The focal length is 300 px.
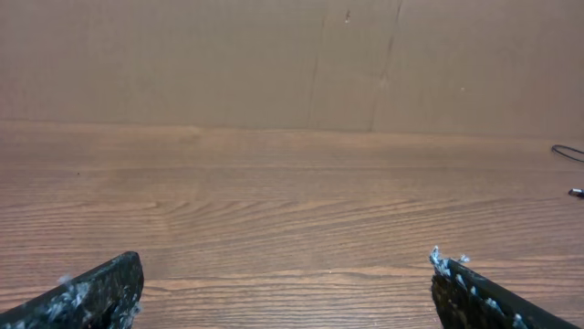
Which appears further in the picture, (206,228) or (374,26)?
(374,26)

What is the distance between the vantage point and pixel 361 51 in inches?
22.88

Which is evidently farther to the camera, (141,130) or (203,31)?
(141,130)

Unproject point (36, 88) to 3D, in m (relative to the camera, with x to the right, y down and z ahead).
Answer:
(-0.453, -0.136, 0.519)

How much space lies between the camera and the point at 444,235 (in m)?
0.380

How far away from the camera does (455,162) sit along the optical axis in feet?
1.867

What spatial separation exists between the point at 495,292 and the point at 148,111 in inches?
24.06

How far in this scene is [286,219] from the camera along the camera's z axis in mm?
375

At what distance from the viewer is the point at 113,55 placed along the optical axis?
0.515 meters

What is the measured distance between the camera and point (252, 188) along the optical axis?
42.5 cm

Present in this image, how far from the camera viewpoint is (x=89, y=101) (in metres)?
0.544

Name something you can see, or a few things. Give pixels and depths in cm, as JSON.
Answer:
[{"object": "brown cardboard wall", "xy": [292, 55], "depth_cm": 56.4}]

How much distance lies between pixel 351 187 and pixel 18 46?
0.591 m

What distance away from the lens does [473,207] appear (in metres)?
0.440

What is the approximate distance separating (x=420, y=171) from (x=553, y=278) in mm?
235

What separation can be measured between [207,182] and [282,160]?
0.446ft

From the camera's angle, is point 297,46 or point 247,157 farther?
point 297,46

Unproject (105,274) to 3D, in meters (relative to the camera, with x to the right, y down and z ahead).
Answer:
(-0.048, 0.028, 0.076)
